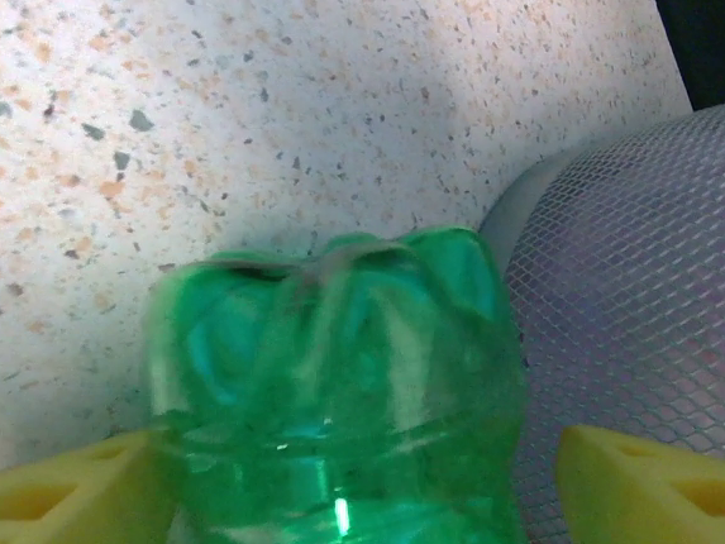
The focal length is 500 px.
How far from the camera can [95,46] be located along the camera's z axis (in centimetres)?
9.1

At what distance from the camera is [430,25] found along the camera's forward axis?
149 mm

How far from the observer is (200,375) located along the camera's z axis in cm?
6.7

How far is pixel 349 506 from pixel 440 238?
0.04 metres

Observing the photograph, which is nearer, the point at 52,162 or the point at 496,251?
the point at 52,162

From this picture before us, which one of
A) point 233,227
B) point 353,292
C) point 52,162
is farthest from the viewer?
point 233,227

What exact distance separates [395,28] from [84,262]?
104 millimetres

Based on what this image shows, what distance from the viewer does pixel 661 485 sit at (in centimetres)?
6.8

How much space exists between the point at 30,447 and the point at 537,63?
19.4 cm

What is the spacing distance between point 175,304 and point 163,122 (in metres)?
0.05

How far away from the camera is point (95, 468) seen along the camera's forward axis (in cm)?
7.3

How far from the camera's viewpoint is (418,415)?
2.54 inches

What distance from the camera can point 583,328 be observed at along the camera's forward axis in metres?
0.11

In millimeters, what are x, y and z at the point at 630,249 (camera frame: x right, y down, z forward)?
(62, -5, 114)

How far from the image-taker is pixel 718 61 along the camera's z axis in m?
0.29

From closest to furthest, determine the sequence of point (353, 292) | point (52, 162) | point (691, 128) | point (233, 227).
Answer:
1. point (353, 292)
2. point (52, 162)
3. point (233, 227)
4. point (691, 128)

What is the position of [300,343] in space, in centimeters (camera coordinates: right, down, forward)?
(-0.8, 0.9, 6.2)

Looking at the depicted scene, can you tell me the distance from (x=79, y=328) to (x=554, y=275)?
0.351 ft

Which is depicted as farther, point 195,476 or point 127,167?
point 127,167

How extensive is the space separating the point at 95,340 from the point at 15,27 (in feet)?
0.18

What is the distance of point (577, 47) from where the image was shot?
0.21m

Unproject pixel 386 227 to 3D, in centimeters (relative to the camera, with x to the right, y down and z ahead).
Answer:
(0.7, -1.2, 13.7)

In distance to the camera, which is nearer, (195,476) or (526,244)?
(195,476)
